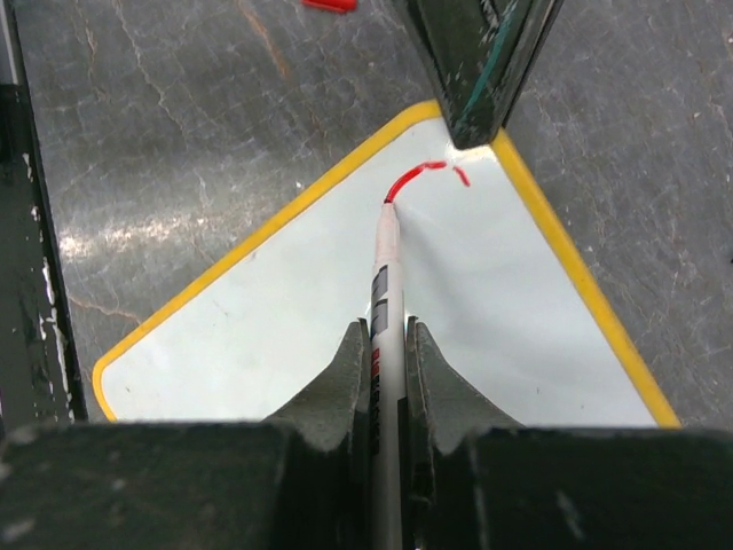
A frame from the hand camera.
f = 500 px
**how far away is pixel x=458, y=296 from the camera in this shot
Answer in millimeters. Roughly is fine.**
177

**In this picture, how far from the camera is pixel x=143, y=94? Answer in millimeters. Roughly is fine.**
347

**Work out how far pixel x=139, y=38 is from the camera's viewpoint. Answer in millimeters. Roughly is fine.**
349

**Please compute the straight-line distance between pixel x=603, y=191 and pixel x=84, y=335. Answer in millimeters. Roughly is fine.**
387

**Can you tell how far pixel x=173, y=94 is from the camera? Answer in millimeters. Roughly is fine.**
349

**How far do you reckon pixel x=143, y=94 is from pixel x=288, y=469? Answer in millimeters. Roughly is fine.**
372

